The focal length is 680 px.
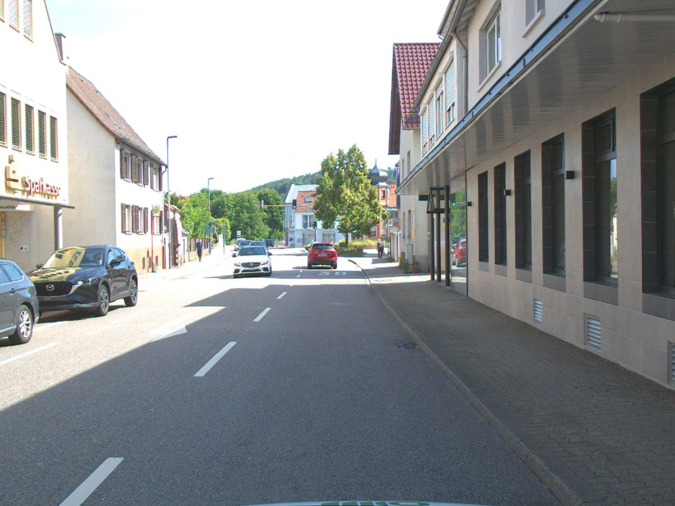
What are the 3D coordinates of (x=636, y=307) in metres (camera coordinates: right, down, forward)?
(3.23, 0.56, 7.36)

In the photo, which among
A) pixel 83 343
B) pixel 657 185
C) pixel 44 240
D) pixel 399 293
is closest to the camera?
pixel 657 185

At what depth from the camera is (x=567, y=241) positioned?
383 inches

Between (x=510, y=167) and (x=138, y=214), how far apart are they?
27.5 meters

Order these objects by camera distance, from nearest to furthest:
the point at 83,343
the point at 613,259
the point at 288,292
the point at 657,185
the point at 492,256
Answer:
the point at 657,185, the point at 613,259, the point at 83,343, the point at 492,256, the point at 288,292

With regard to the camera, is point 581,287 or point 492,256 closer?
point 581,287

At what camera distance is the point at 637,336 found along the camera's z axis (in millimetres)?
7373

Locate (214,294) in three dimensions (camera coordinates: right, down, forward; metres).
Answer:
(-3.94, 1.27, 21.93)

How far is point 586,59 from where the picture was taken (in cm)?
644

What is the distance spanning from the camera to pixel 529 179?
12.5 m

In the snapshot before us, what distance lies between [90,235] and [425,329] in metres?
25.4

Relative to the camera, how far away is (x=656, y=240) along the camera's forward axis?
751 centimetres

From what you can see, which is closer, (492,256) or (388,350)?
(388,350)

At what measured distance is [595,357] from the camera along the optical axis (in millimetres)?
8237

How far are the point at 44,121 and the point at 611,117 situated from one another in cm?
2054

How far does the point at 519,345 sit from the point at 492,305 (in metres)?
5.61

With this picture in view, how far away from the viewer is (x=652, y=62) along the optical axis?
22.1ft

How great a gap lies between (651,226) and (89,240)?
1164 inches

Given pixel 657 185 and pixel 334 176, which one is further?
pixel 334 176

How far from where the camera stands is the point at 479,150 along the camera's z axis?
1361cm

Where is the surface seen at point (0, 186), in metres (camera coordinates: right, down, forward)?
(-9.84, -1.85, 19.93)

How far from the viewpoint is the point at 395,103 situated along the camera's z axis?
4013cm

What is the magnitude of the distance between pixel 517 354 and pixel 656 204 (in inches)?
98.3
